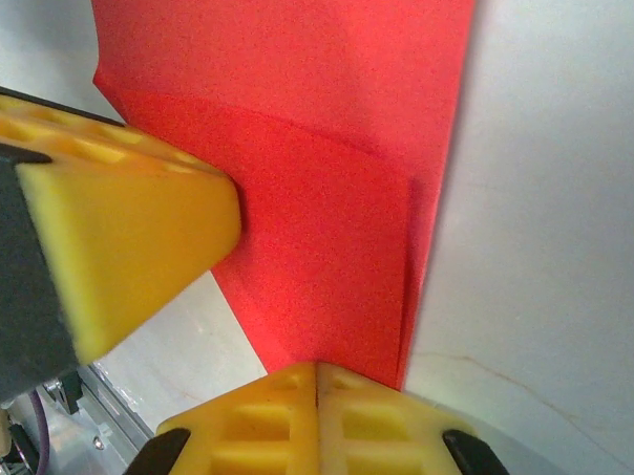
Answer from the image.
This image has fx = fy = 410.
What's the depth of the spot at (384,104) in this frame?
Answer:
6 centimetres.
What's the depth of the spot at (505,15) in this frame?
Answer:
5 centimetres.
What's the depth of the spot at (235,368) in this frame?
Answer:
12 centimetres.
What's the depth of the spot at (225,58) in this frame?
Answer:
8 centimetres.
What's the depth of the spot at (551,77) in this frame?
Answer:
5 centimetres.
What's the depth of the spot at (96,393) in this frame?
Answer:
25 centimetres.
